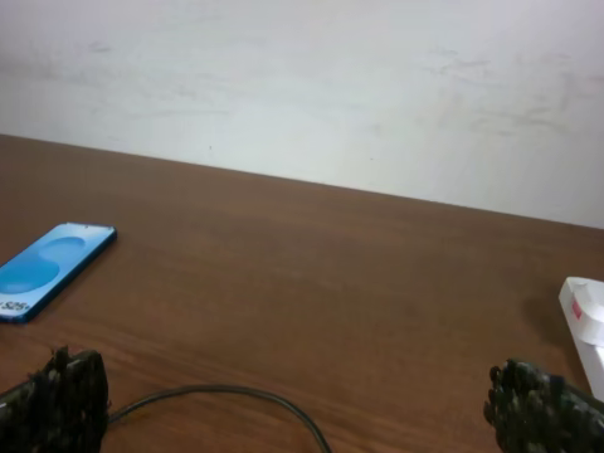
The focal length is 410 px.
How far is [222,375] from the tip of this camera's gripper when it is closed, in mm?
236

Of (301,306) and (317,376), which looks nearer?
(317,376)

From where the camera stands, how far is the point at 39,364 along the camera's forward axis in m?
0.31

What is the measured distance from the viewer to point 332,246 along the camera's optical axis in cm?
48.4

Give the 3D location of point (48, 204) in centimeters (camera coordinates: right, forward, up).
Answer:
(-34.0, 54.7, 3.0)

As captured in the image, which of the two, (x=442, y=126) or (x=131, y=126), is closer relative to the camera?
(x=442, y=126)

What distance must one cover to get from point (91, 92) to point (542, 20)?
2.234 ft

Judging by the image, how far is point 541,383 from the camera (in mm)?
80

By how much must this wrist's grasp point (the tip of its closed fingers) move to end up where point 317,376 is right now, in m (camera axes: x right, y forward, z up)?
(0.011, 0.217, -0.080)

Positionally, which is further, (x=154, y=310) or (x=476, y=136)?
(x=476, y=136)

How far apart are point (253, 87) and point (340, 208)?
0.23 meters

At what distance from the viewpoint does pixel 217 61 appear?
608mm

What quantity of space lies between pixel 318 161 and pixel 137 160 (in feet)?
1.04

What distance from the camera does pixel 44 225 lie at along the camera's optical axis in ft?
1.63

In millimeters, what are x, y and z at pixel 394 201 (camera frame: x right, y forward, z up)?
(136, 600, 36)

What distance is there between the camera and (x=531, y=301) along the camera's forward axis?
407mm

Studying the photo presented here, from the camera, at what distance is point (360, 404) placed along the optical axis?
0.29 m

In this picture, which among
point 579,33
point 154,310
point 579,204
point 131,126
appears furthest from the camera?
point 131,126

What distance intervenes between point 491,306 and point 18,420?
40.7 centimetres

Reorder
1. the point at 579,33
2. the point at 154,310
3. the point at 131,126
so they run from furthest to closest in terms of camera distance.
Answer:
the point at 131,126 > the point at 579,33 > the point at 154,310

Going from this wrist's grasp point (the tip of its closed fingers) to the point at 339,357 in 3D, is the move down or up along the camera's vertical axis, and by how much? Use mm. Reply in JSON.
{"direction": "down", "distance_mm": 72}

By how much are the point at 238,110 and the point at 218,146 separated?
73 millimetres

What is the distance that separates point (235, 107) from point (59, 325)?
0.41m

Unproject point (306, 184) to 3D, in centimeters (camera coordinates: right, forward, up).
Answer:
(0.7, 64.3, 6.6)

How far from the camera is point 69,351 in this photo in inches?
12.72

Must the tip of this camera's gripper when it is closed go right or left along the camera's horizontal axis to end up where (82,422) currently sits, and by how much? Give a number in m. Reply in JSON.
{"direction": "left", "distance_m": 0.047}

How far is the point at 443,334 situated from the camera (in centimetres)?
36.0
